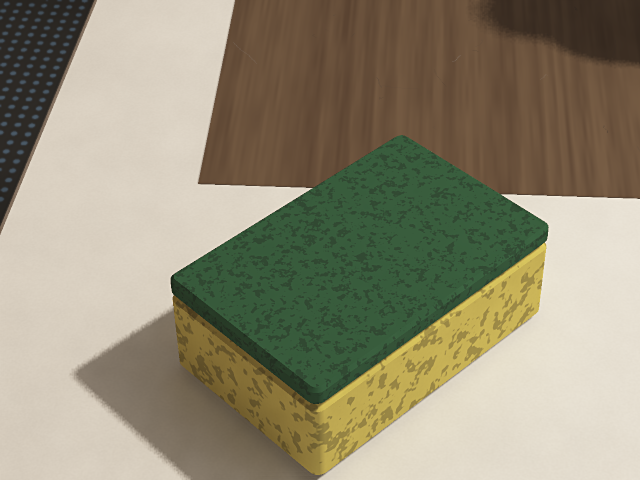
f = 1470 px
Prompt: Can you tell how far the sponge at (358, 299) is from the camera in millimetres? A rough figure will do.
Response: 380 millimeters.

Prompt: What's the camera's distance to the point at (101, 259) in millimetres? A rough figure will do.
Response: 444 millimeters.

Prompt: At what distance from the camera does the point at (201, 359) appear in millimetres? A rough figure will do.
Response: 396 millimeters.

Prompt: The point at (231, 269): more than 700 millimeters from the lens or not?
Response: Nope.

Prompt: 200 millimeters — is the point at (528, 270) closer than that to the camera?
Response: Nope.

